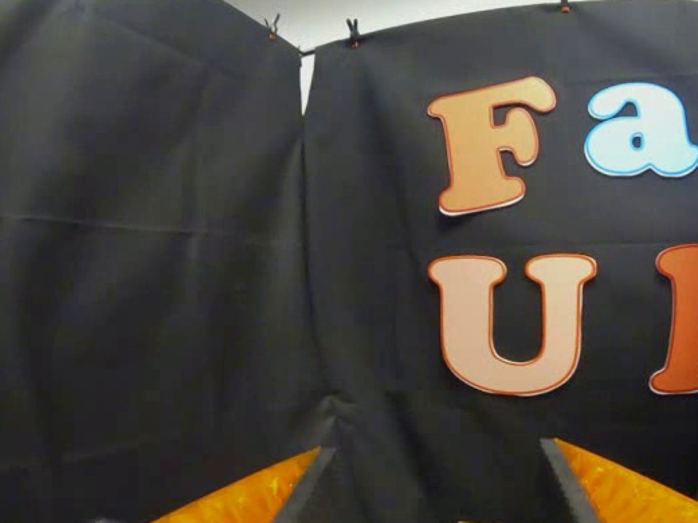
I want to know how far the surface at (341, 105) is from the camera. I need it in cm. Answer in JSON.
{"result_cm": 93.4}
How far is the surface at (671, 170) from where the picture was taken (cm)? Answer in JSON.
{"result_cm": 58.1}
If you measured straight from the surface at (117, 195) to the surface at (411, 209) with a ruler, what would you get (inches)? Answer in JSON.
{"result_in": 21.9}
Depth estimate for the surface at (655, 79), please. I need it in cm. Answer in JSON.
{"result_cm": 60.2}
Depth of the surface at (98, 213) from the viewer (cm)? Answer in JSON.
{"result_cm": 56.2}
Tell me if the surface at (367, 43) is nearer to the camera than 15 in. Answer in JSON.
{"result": false}
